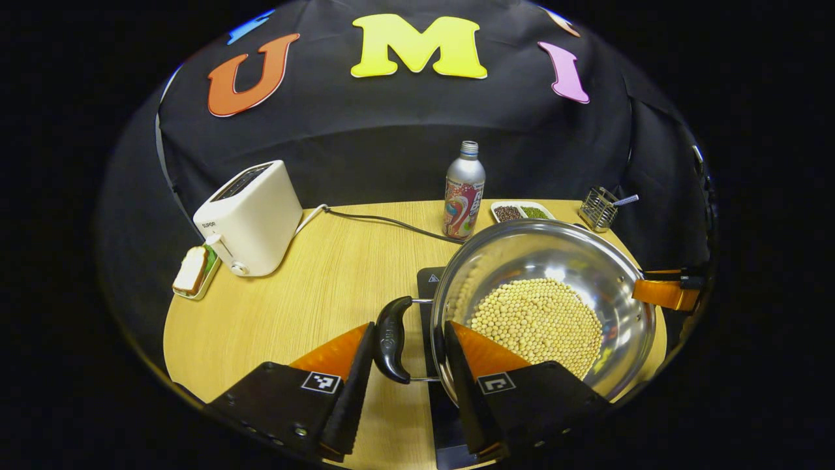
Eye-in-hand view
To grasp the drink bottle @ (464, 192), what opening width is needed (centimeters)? 6 cm.
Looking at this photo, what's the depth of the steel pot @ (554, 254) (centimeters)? 22 cm.
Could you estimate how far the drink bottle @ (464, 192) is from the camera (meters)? 0.29 m.
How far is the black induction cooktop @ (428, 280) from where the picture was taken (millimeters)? 280 mm.
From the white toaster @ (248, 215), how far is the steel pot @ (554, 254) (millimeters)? 420 mm.
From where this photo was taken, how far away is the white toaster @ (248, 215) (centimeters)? 23 cm.
